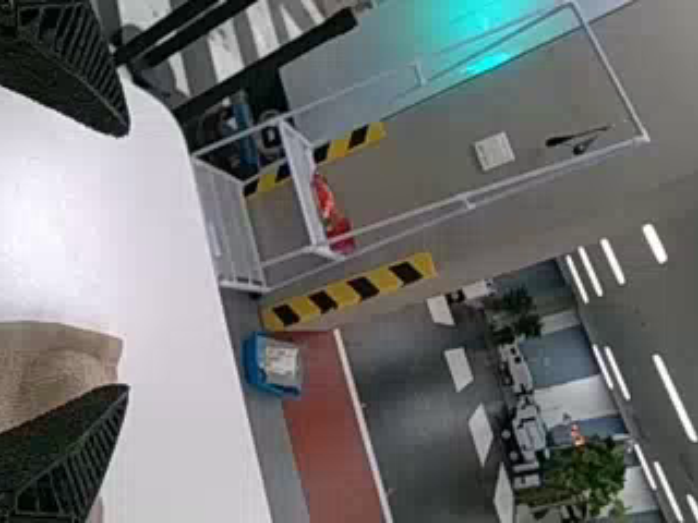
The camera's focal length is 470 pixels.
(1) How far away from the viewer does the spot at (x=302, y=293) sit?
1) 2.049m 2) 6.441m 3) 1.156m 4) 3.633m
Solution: 1) 2.049m
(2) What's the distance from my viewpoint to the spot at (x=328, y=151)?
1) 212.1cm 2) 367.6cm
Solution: 1) 212.1cm
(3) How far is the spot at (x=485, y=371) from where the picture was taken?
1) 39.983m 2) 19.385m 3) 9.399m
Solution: 3) 9.399m
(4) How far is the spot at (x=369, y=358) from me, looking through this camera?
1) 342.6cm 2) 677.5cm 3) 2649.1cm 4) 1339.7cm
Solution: 1) 342.6cm
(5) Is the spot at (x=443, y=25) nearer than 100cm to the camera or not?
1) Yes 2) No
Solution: 2) No
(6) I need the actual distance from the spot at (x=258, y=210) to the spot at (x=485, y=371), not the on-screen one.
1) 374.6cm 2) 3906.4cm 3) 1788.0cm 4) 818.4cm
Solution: 4) 818.4cm
